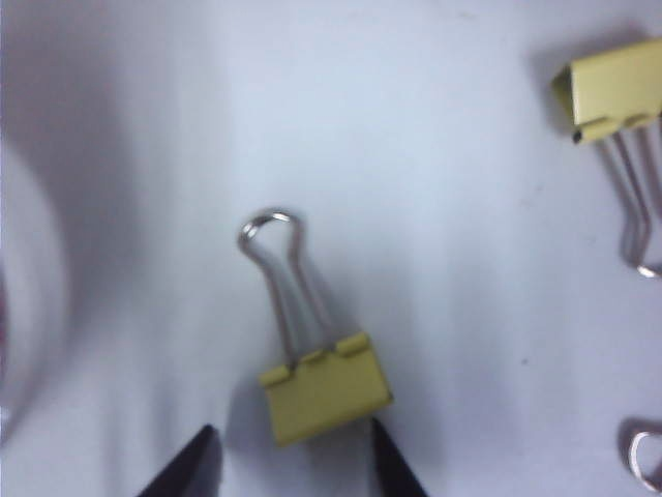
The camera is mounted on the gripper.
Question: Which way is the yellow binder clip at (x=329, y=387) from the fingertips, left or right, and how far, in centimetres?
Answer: 0.7 centimetres right

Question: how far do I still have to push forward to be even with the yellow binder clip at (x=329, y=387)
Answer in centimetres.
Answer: Around 0.6 centimetres

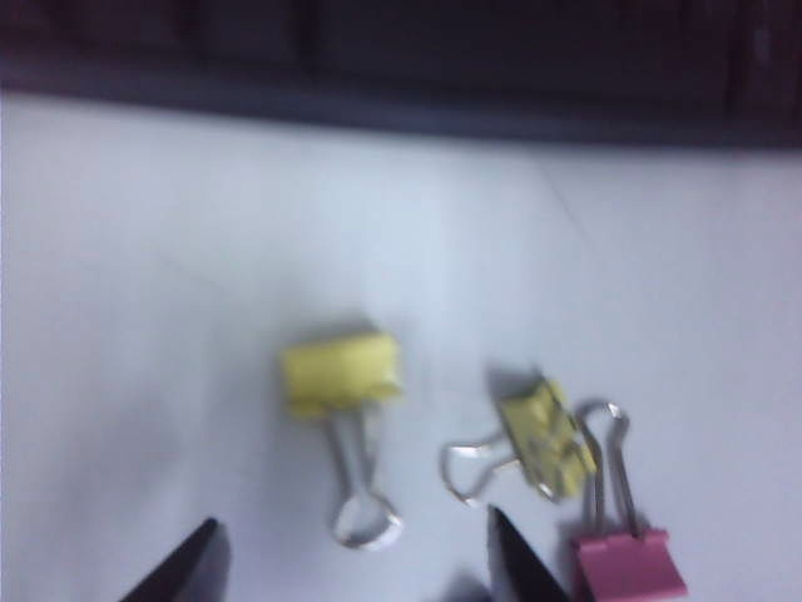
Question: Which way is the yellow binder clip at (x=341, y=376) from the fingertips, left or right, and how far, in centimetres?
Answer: 0.6 centimetres left

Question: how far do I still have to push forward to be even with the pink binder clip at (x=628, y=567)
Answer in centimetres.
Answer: Around 2.6 centimetres

